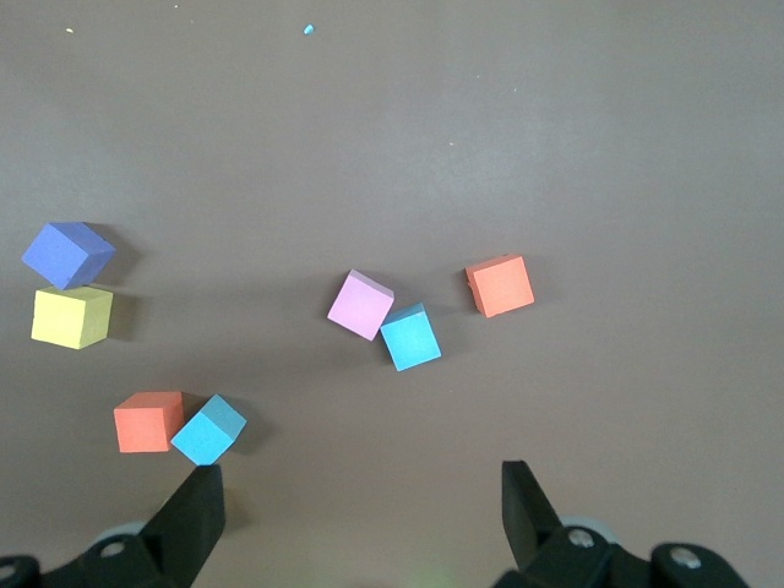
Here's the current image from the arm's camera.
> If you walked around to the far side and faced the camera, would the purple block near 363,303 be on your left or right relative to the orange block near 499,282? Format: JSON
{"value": "right"}
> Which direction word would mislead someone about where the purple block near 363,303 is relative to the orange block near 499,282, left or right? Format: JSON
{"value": "right"}
